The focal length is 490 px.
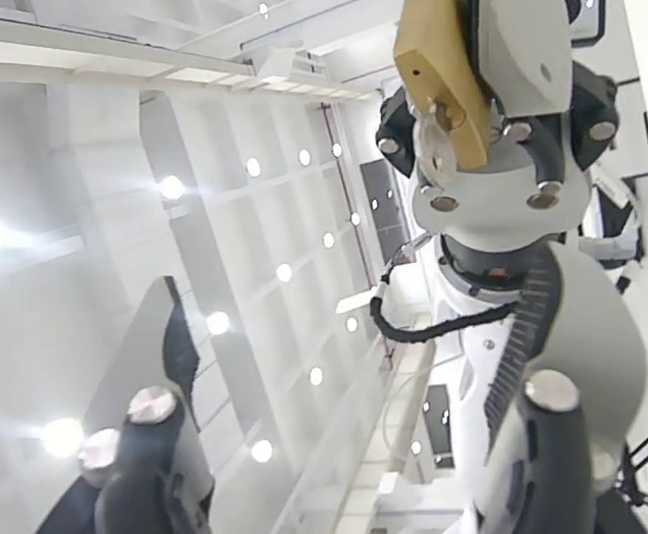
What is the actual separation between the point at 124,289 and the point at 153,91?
6.116ft

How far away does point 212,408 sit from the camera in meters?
4.298

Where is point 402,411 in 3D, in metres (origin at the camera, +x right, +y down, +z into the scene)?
(0.982, 1.736, 5.896)

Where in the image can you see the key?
[437, 144]

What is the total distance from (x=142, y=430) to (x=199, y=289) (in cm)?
462.2

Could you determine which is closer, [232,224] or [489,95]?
[489,95]

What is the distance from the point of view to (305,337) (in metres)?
5.591

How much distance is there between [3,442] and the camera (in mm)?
3237

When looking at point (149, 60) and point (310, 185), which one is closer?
point (149, 60)

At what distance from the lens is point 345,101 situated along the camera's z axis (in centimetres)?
662.1

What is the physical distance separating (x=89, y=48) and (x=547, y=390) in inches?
164.58

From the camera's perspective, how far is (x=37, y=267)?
11.647ft

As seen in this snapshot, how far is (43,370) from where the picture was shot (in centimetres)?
346.5

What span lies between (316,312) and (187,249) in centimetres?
193.5

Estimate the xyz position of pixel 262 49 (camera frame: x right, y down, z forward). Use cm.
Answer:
(-63.8, -233.2, 520.3)

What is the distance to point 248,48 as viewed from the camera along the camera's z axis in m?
5.210

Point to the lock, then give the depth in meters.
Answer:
(440, 42), 0.123 meters

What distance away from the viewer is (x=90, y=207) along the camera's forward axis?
144.13 inches
